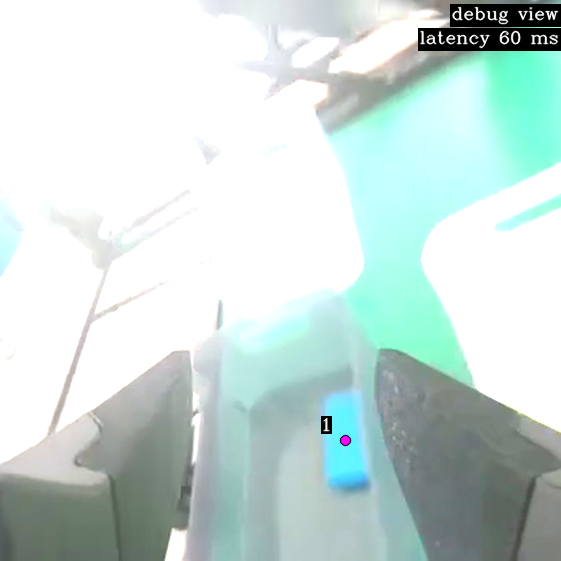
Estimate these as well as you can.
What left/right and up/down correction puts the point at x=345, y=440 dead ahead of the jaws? It needs 6.7 cm to the right and 16.6 cm down.
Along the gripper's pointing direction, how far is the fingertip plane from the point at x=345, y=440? I'd say 19.3 cm.
